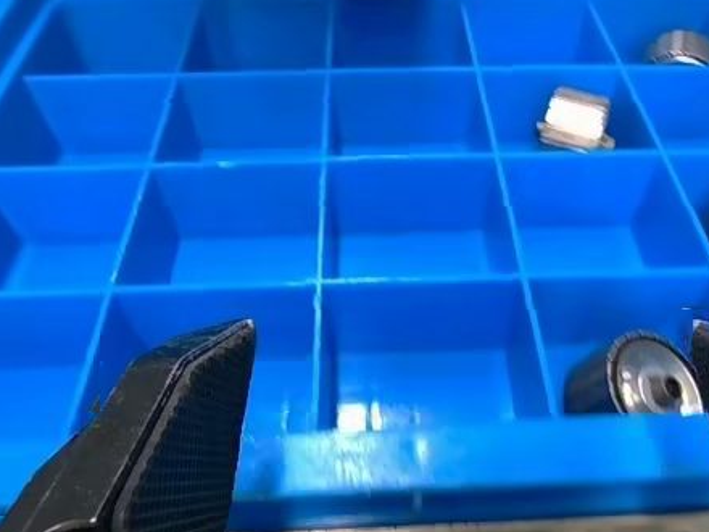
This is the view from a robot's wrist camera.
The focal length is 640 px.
Seen from the camera, the surface at (45, 150) lies further off than the surface at (405, 531) by about 4.0 inches.
distance from the surface at (45, 150) to the surface at (13, 305) is roughly 3.6 inches
Seen from the camera, the surface at (194, 374) lies at a depth of 3.1 inches.
The surface at (81, 52) lies at roughly 10.6 inches from the camera.
The distance between the lens and the surface at (13, 305) is 6.7 inches.
Between the surface at (194, 374) and the surface at (405, 531), the distance is 3.2 inches.
